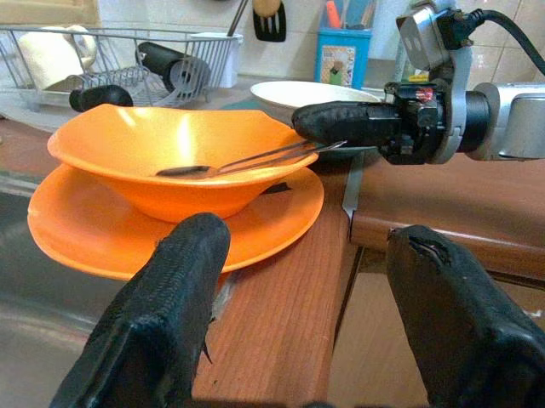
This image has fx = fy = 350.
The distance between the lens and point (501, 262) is 0.30 metres.
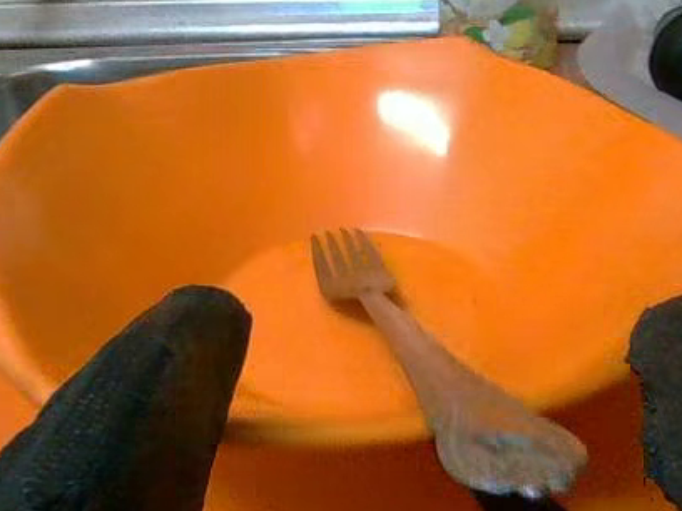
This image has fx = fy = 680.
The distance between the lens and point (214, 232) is 0.24 metres.
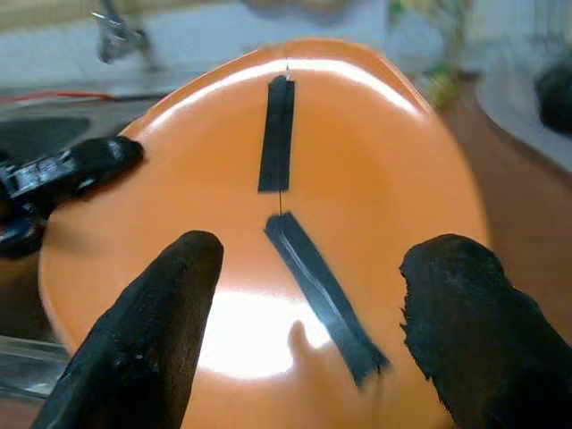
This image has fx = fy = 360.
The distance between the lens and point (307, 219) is 0.18 metres.
